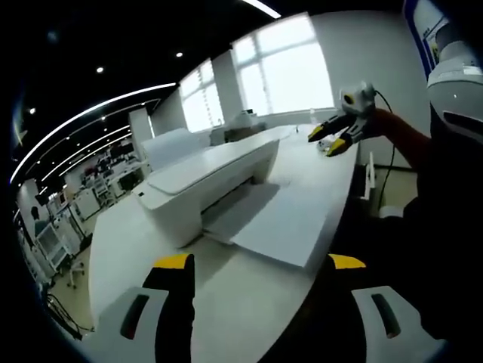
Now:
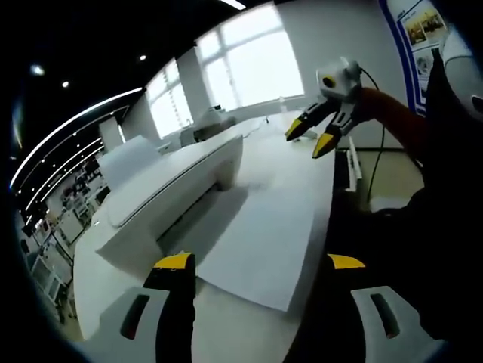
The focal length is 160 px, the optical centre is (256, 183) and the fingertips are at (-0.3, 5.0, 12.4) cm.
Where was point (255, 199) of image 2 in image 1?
[284, 193]
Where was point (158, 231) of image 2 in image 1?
[202, 207]
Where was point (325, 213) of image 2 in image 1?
[339, 211]
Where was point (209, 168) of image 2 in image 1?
[252, 162]
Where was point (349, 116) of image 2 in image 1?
[361, 129]
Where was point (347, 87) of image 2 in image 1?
[363, 105]
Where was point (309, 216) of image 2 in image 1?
[327, 207]
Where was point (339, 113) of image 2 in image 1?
[353, 125]
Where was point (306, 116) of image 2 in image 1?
[326, 124]
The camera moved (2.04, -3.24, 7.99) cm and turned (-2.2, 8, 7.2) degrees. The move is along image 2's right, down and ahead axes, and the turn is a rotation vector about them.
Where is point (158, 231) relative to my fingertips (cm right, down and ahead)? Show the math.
Same point in image 1: (202, 207)
Lens distortion: too large to triangulate
Depth ~ 28.0 cm
Right of the camera ~ -20.5 cm
Down from the camera ~ 10.3 cm
From the fingertips = (right, down, depth) - fingertips = (-20.5, 10.3, 28.0) - (-0.3, 5.0, 12.4) = (-20.2, 5.3, 15.6) cm
Is that point where the fingertips would close? no
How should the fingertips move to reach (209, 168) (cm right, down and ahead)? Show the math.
Same point in image 1: (252, 162)
Lens distortion: too large to triangulate
Depth ~ 31.4 cm
Right of the camera ~ -9.5 cm
Down from the camera ~ -3.0 cm
From the fingertips = (right, down, depth) - fingertips = (-9.5, -3.0, 31.4) - (-0.3, 5.0, 12.4) = (-9.2, -8.0, 19.0) cm
Is that point where the fingertips would close? no
